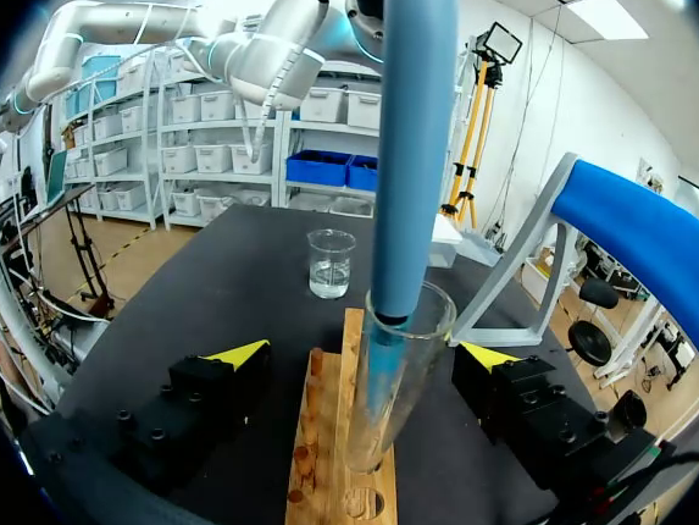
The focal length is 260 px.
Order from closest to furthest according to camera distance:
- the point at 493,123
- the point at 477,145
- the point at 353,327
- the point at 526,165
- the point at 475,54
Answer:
the point at 353,327 → the point at 475,54 → the point at 477,145 → the point at 493,123 → the point at 526,165

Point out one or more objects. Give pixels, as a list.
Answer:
- test tube [389, 383]

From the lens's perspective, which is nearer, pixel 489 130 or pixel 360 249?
pixel 360 249

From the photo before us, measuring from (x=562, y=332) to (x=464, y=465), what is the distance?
197.3cm

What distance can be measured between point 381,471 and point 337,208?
202.7 cm

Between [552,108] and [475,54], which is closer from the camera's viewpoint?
[475,54]

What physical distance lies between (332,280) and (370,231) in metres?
0.264

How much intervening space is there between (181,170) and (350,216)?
73.47 inches

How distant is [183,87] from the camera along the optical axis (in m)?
1.644

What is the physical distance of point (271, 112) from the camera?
1.628 m

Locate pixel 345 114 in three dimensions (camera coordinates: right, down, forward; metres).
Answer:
(-0.037, -1.006, 1.548)

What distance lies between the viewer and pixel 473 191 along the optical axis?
216.9 centimetres

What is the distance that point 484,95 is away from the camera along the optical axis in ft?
5.254

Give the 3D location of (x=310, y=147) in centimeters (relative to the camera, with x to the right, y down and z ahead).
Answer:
(-35.4, -100.8, 208.9)

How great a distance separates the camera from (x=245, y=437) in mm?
182

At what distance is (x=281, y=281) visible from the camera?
392mm

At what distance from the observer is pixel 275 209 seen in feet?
2.104

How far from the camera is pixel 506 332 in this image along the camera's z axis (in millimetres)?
313
